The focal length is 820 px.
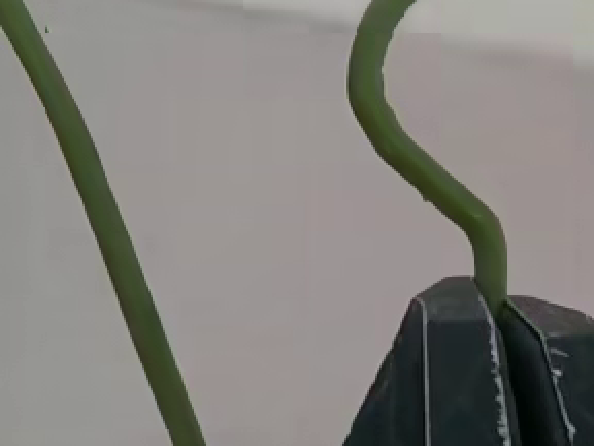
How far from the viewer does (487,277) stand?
0.295 feet

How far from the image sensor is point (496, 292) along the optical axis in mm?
87

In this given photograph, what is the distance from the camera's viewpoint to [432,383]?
6.8 cm

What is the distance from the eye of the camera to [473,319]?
75 mm

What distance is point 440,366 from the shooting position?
0.228ft

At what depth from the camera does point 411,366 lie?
72 mm

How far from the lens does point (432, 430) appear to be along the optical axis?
0.063 meters
